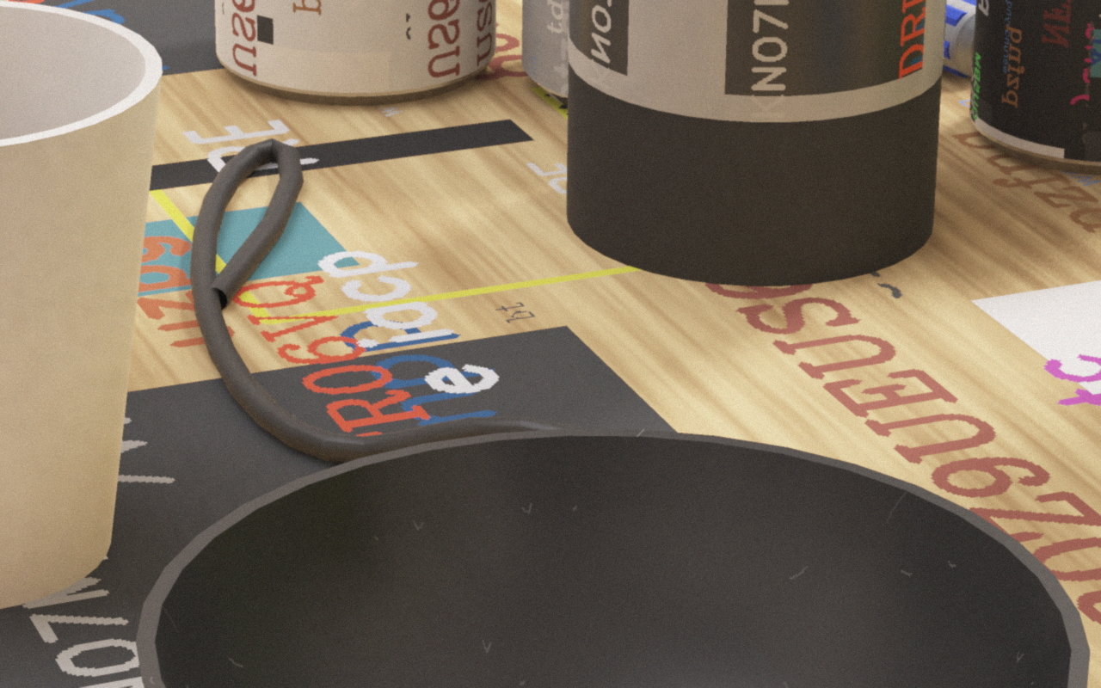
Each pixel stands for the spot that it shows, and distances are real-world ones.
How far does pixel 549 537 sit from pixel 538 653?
0.021 metres

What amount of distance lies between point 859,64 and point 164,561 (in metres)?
0.213

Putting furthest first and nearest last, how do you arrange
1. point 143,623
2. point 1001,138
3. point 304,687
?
1. point 1001,138
2. point 304,687
3. point 143,623

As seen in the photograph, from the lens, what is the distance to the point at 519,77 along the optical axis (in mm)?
994

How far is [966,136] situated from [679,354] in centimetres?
16.0

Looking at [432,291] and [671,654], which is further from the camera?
[432,291]

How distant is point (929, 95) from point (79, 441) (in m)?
0.252

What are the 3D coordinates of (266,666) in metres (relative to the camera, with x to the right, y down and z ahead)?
(-0.048, 0.054, 0.635)

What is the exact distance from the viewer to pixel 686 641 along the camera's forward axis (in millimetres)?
665

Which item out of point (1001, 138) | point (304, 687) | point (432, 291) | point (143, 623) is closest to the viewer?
point (143, 623)

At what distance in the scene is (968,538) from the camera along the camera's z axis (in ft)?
2.093

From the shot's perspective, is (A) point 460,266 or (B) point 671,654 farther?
(A) point 460,266

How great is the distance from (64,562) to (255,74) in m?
0.279

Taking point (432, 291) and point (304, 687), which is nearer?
point (304, 687)

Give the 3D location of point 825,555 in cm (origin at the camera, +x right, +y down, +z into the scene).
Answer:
(4.8, 3.7, 65.9)

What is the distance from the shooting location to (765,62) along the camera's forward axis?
2.766 feet

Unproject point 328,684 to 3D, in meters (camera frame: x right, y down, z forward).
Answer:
(-0.038, 0.058, 0.644)

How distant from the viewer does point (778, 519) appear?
66.3cm

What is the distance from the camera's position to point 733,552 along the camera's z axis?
0.666 meters

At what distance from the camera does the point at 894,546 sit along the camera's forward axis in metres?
0.651

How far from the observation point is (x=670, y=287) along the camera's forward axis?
2.833 ft

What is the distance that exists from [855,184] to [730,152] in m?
0.031

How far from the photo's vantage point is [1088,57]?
0.917 m
